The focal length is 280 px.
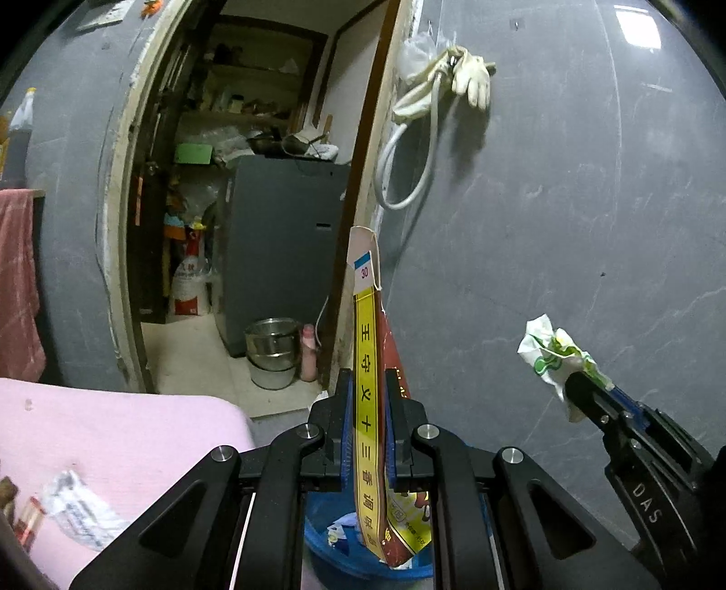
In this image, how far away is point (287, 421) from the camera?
0.87 meters

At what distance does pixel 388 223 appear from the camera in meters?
0.82

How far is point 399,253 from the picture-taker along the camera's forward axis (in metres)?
0.87

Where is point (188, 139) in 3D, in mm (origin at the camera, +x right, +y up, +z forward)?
(-1105, 1044, 1251)

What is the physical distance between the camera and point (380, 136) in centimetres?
70.4

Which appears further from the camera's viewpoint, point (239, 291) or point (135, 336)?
point (239, 291)

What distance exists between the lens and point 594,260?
15.25 inches

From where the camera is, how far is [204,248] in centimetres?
136.5

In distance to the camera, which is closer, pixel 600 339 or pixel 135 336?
pixel 600 339

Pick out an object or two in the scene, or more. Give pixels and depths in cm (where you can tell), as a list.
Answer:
- blue bucket [321, 539]
- grey cabinet [281, 254]: 106.7 cm
- steel pot [273, 349]: 93.6 cm
- clear plastic wrapper [77, 508]
- pink table [114, 436]

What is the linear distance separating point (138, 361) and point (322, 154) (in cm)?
119.0

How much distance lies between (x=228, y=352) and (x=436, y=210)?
1041 mm

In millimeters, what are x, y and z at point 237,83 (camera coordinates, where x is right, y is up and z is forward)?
(-869, 1526, 1296)

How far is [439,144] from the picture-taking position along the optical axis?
2.265ft

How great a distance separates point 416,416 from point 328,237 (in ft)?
3.74

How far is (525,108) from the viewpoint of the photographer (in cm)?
44.9

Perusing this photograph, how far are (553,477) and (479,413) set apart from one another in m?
0.27
